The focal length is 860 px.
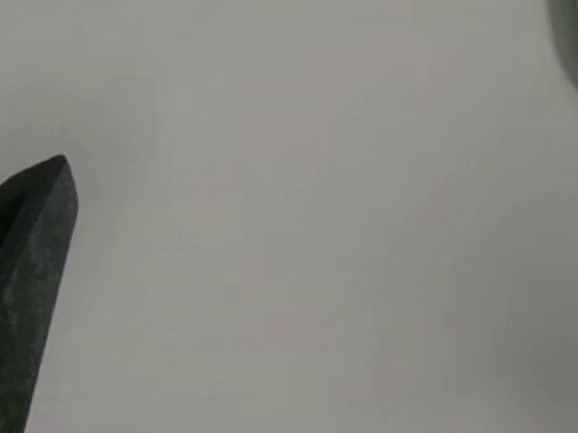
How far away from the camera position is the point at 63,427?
0.896 feet

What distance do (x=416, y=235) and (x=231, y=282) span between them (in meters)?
0.07

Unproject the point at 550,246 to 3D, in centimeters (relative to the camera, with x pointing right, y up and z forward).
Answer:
(9.4, -1.1, 30.2)

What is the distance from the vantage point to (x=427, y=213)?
0.30 m

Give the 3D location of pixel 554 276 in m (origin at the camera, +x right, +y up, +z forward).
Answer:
(0.095, -0.021, 0.301)

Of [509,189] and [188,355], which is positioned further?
[509,189]

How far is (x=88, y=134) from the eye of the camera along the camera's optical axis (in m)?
0.28

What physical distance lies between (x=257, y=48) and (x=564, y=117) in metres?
0.11

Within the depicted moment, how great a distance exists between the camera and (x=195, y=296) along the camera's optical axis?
0.928 feet

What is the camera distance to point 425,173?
298 millimetres

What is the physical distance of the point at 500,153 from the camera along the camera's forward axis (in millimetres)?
303

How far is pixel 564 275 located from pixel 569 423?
5.2 cm

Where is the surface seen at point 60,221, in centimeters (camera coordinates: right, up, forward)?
(-3.1, -0.1, 12.0)

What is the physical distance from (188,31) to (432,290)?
0.398ft

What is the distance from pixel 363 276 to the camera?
0.956ft

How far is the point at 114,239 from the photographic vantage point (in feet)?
0.92

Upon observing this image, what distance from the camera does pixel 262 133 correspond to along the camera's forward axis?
0.29m

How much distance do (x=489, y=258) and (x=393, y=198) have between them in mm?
40

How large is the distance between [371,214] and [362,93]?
4.2cm

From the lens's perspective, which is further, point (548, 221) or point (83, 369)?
point (548, 221)
